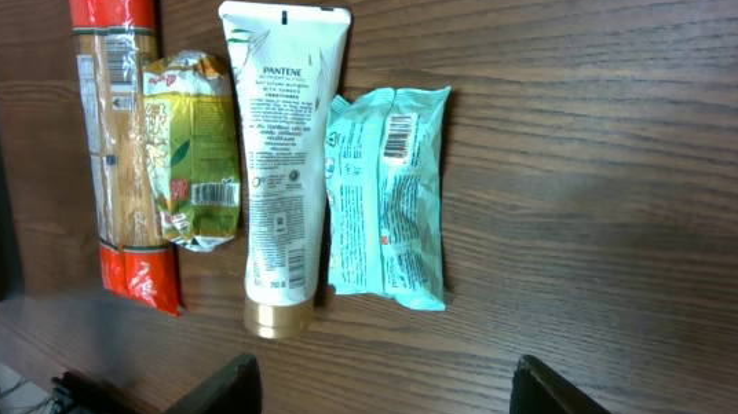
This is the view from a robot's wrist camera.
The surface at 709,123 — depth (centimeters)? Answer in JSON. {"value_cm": 19.0}
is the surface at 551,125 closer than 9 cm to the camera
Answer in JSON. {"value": false}
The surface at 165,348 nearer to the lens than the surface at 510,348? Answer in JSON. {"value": false}
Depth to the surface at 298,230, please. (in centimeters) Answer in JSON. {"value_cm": 28.8}
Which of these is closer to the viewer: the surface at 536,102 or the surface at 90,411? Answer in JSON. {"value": "surface at 536,102"}
